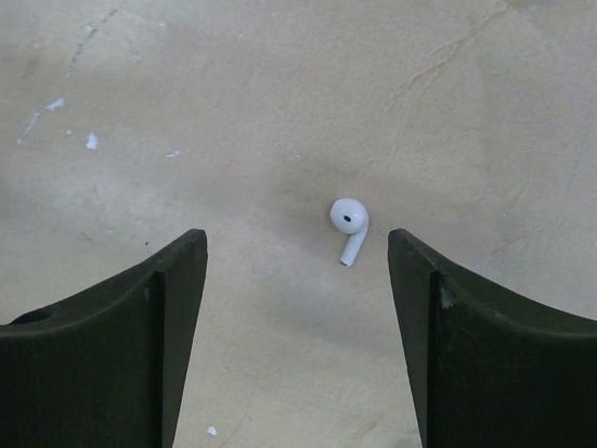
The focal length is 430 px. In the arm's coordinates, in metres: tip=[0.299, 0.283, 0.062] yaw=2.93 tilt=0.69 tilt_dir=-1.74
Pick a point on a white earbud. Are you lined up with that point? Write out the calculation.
White earbud: at (348, 214)
Where the gripper would land if lowered straight down: (302, 206)
Error right in the image ≈ 0.021 m
Error up in the image ≈ -0.002 m
Image right, in the arm's axes = (cos(yaw), sin(yaw)) = (cos(2.93), sin(2.93)) = (-0.978, 0.210)
Image up, in the arm's axes = (-sin(yaw), cos(yaw)) = (-0.210, -0.978)
Move = error right × image right + error up × image up = 0.021 × (-0.978, 0.210) + (-0.002) × (-0.210, -0.978) = (-0.020, 0.006) m
Goal = tip + move = (0.299, 0.283) + (-0.020, 0.006) = (0.279, 0.289) m
Length of the move = √((-0.020)² + 0.006²) = 0.021 m
Lined up (within 0.02 m)? 0.021 ≥ 0.02, so no
